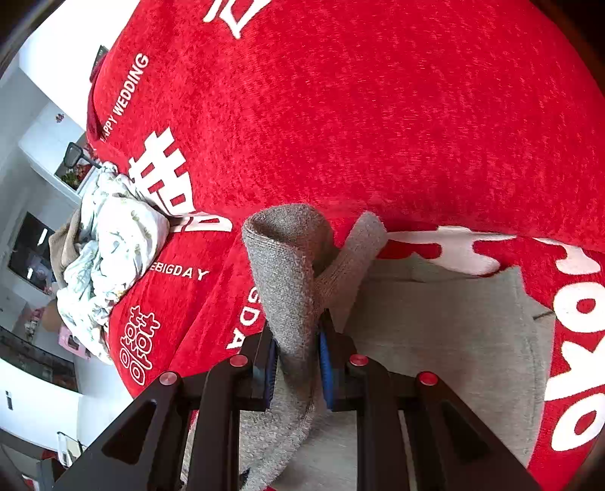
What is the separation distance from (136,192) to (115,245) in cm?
16.5

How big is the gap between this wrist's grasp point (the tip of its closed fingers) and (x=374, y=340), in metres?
0.116

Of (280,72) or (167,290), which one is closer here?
(280,72)

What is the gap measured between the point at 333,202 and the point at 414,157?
0.360 ft

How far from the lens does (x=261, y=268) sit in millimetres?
99

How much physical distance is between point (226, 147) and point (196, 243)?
0.302 m

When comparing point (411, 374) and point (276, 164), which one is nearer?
point (411, 374)

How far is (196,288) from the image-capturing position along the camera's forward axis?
438 mm

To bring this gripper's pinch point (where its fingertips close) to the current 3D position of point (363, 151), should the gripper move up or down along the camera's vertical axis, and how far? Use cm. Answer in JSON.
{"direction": "up", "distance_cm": 13.3}

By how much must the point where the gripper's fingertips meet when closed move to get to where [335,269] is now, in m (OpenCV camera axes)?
(0.021, -0.030, 0.008)

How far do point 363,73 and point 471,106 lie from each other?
0.090m

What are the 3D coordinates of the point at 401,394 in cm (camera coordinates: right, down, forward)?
(3.6, 4.7, 6.5)

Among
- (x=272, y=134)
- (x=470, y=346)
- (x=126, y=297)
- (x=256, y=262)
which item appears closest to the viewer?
(x=256, y=262)

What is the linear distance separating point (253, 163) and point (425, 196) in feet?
0.641

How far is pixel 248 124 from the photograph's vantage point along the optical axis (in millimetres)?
230

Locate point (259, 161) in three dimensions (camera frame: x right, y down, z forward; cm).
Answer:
(-4.4, -11.3, 25.5)

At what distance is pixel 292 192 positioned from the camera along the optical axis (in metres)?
0.270

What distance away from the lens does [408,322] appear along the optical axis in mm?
200

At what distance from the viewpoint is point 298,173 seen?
24.5cm

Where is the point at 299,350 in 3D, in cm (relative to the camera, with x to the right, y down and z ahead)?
(0.1, 4.1, 9.9)

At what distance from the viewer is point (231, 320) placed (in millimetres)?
322

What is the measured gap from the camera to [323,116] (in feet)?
0.603

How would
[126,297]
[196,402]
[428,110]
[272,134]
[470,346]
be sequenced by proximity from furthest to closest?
[126,297], [272,134], [470,346], [428,110], [196,402]

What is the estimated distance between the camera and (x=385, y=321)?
0.212 m

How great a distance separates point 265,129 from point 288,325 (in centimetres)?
21.1

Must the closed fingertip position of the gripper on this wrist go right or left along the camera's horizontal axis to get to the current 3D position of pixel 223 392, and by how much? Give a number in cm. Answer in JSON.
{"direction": "left", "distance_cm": 2.4}

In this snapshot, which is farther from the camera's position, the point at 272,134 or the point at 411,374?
the point at 272,134
